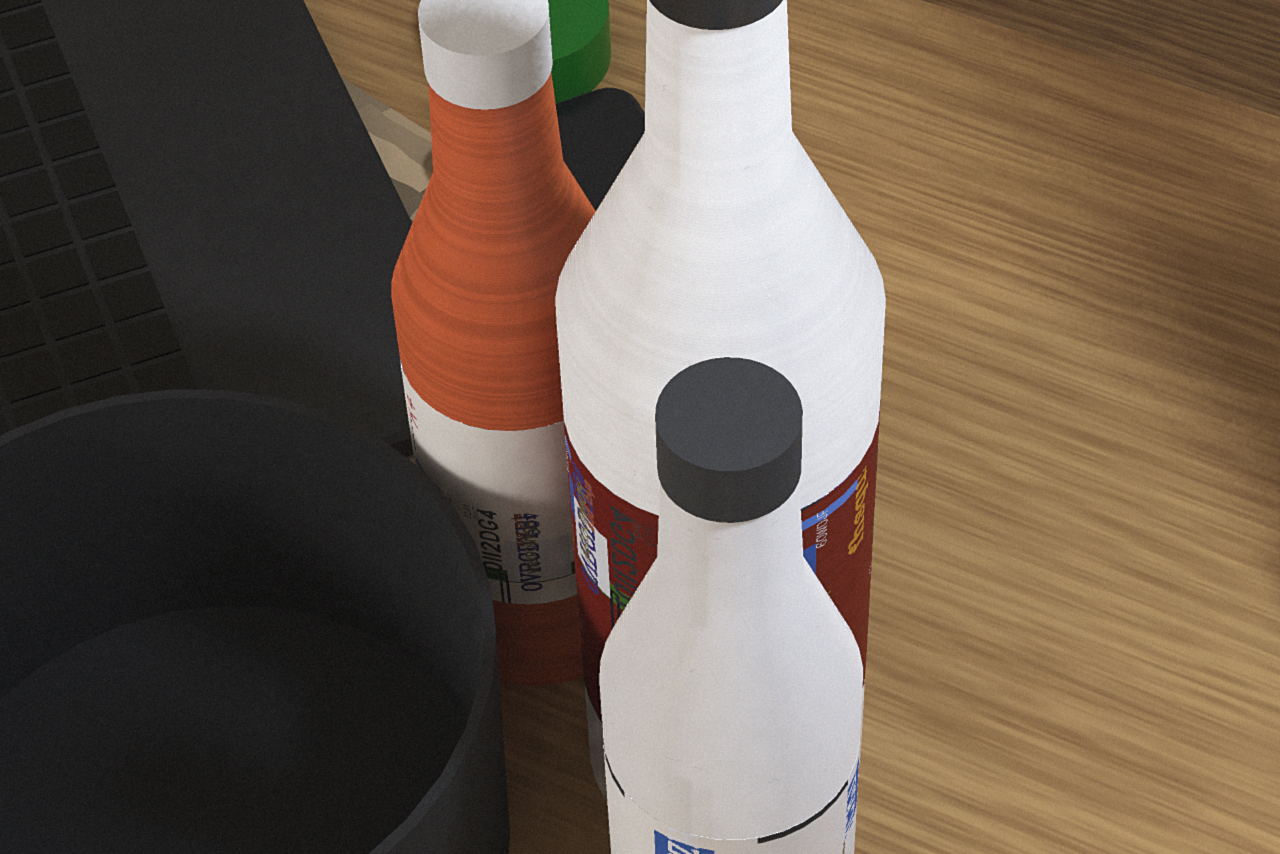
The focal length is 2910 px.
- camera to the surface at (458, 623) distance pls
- Around 780 millimeters.
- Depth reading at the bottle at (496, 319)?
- Around 713 millimeters.
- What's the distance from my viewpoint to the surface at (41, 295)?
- Roughly 910 millimeters.
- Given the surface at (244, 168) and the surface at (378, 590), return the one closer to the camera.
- That's the surface at (378, 590).
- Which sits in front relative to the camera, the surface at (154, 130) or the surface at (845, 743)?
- The surface at (845, 743) is closer to the camera.
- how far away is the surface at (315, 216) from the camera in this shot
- It's about 930 millimeters away.
